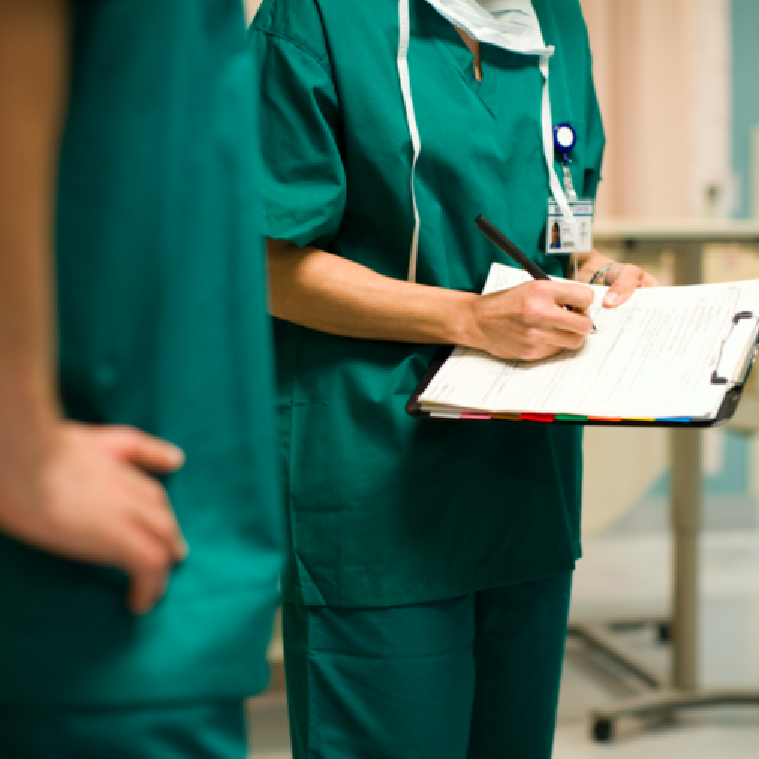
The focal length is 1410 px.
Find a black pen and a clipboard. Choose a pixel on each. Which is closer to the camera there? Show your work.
Black pen: at (514, 252), depth ≈ 130.2 cm
Clipboard: at (613, 422), depth ≈ 115.2 cm
Comparison: 115.2 < 130.2
Closer to the camera: clipboard
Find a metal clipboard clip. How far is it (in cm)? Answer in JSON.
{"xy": [743, 352], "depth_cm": 120.9}
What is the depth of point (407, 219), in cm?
130.0
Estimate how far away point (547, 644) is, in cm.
140.2
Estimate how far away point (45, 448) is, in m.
0.811
